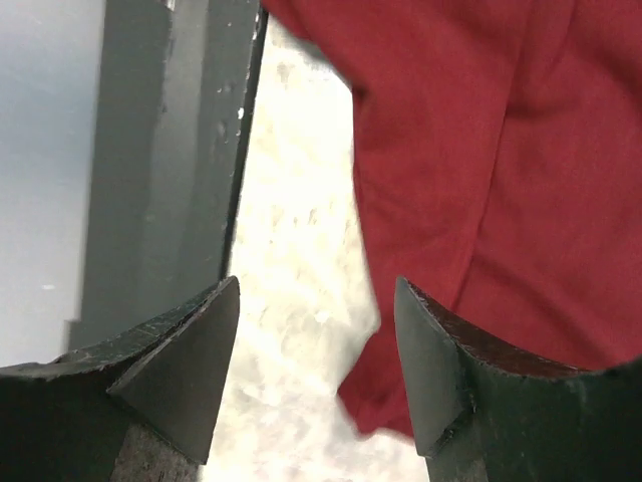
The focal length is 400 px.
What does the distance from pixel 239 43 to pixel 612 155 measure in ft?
0.789

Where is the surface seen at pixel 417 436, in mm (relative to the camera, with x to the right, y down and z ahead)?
(24, 54, 108)

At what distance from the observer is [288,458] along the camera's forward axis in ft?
0.950

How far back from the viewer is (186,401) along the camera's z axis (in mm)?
96

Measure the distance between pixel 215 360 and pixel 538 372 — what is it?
3.50 inches

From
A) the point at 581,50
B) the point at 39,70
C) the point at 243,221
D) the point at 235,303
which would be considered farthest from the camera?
the point at 39,70

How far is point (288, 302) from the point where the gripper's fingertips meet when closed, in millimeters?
133

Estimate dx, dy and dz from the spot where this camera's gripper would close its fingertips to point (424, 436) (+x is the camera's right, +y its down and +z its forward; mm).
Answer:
(30, 32, -49)

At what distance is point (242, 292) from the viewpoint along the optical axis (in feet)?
0.933

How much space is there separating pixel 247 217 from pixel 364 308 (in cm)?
10.3

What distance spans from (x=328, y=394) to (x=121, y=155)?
0.231 metres

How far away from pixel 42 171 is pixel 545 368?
14.40 inches

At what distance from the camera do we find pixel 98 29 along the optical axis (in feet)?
0.934

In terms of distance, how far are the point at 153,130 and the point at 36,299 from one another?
17.8 centimetres

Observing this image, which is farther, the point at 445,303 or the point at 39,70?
the point at 39,70

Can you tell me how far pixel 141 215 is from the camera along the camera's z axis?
0.293 m

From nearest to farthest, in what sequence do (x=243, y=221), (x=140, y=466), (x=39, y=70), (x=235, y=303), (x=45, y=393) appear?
(x=45, y=393)
(x=140, y=466)
(x=235, y=303)
(x=243, y=221)
(x=39, y=70)

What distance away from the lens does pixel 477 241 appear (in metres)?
0.243

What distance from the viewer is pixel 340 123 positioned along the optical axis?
25.7 centimetres

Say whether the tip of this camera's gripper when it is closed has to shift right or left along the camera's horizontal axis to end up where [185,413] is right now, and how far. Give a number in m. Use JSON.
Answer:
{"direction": "left", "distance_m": 0.030}

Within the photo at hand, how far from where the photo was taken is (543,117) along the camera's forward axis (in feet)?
0.745

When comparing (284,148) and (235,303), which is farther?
(284,148)

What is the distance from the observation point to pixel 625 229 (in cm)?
22.3

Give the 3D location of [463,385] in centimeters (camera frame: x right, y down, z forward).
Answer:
(2.4, 2.6, 7.1)

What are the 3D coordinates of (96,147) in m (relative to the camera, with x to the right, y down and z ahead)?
(-0.175, -0.069, 0.295)

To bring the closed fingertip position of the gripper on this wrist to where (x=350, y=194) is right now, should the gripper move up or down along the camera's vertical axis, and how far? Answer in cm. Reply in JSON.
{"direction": "up", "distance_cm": 4.8}

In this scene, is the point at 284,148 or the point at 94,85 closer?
the point at 284,148
